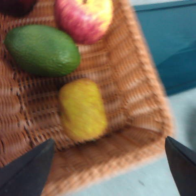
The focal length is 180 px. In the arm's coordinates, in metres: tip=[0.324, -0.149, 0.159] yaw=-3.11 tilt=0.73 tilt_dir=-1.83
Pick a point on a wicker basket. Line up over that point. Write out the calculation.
Wicker basket: pixel (140, 101)
Going straight down, the gripper lands at: (91, 150)
Gap right in the picture ≈ 0.062 m
Gap up in the picture ≈ 0.062 m
Picture right, in the arm's axes = (cos(yaw), sin(yaw)) = (cos(-3.11), sin(-3.11)) = (-1.000, -0.032)
Picture up, in the arm's axes = (-sin(yaw), cos(yaw)) = (0.032, -1.000)
Move = gap right × picture right + gap up × picture up = 0.062 × (-1.000, -0.032) + 0.062 × (0.032, -1.000) = (-0.060, -0.064) m
Goal = tip + move = (0.324, -0.149) + (-0.060, -0.064) = (0.264, -0.213) m
Distance to move = √((-0.060)² + (-0.064)²) = 0.088 m
Lined up before moving (within 0.02 m)? 0.088 ≥ 0.02, so no
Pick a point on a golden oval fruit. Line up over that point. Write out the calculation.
Golden oval fruit: pixel (83, 109)
Going straight down, the gripper lands at: (91, 150)
Gap right in the picture ≈ -0.014 m
Gap up in the picture ≈ 0.041 m
Picture right, in the arm's axes = (cos(yaw), sin(yaw)) = (cos(-3.11), sin(-3.11)) = (-1.000, -0.032)
Picture up, in the arm's axes = (-sin(yaw), cos(yaw)) = (0.032, -1.000)
Move = gap right × picture right + gap up × picture up = -0.014 × (-1.000, -0.032) + 0.041 × (0.032, -1.000) = (0.015, -0.041) m
Goal = tip + move = (0.324, -0.149) + (0.015, -0.041) = (0.339, -0.190) m
Distance to move = √(0.015² + (-0.041)²) = 0.044 m
Lined up before moving (within 0.02 m)? 0.044 ≥ 0.02, so no
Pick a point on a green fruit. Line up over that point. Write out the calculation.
Green fruit: pixel (42, 50)
Going straight down, the gripper lands at: (91, 150)
Gap right in the picture ≈ -0.060 m
Gap up in the picture ≈ 0.102 m
Picture right, in the arm's axes = (cos(yaw), sin(yaw)) = (cos(-3.11), sin(-3.11)) = (-1.000, -0.032)
Picture up, in the arm's axes = (-sin(yaw), cos(yaw)) = (0.032, -1.000)
Move = gap right × picture right + gap up × picture up = -0.060 × (-1.000, -0.032) + 0.102 × (0.032, -1.000) = (0.063, -0.100) m
Goal = tip + move = (0.324, -0.149) + (0.063, -0.100) = (0.387, -0.249) m
Distance to move = √(0.063² + (-0.100)²) = 0.118 m
Lined up before moving (within 0.02 m)? 0.118 ≥ 0.02, so no
